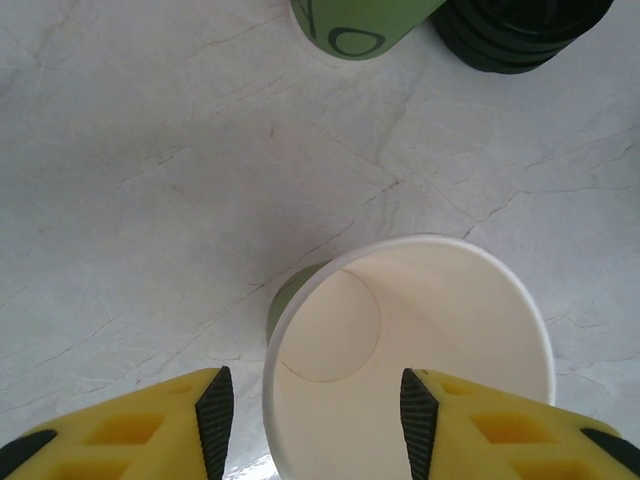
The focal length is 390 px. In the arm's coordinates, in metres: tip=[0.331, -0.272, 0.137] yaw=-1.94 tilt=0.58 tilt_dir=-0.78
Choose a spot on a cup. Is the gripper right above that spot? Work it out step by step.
Cup: pixel (432, 302)
Going straight down, the gripper lands at: (259, 324)
Offset right in the image ≈ 0.063 m
Offset up in the image ≈ 0.015 m
Image right, in the arm's axes = (cos(yaw), sin(yaw)) = (cos(-1.94), sin(-1.94)) = (-0.361, -0.933)
Image up, in the arm's axes = (-sin(yaw), cos(yaw)) = (0.933, -0.361)
Move = offset right × image right + offset up × image up = 0.063 × (-0.361, -0.933) + 0.015 × (0.933, -0.361) = (-0.009, -0.064) m
New position = tip + move = (0.331, -0.272) + (-0.009, -0.064) = (0.322, -0.336) m
Length of the move = √((-0.009)² + (-0.064)²) = 0.065 m
Lined up (within 0.02 m)? 0.065 ≥ 0.02, so no
